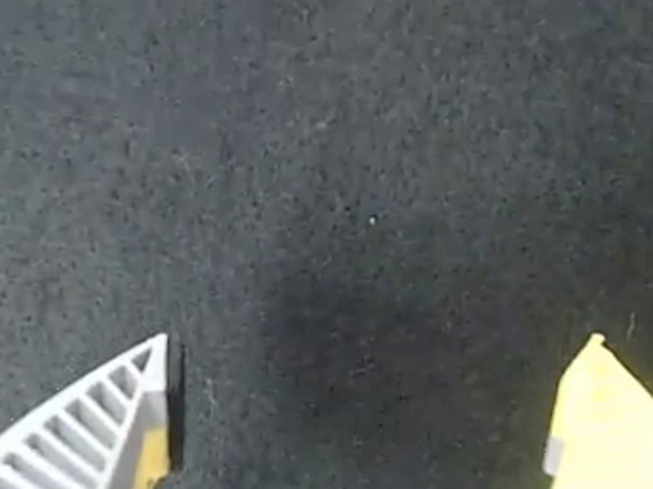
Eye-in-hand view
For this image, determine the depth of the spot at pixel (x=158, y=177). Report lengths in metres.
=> It's 0.148 metres away.
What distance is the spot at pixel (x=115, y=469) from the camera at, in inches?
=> 3.8 inches.
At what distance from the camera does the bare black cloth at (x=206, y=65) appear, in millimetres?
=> It's about 147 millimetres away.
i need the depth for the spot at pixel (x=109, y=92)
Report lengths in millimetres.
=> It's roughly 147 millimetres from the lens.
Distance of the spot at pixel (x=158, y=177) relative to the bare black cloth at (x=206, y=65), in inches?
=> Roughly 0.8 inches in a straight line.
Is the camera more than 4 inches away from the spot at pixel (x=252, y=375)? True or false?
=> true
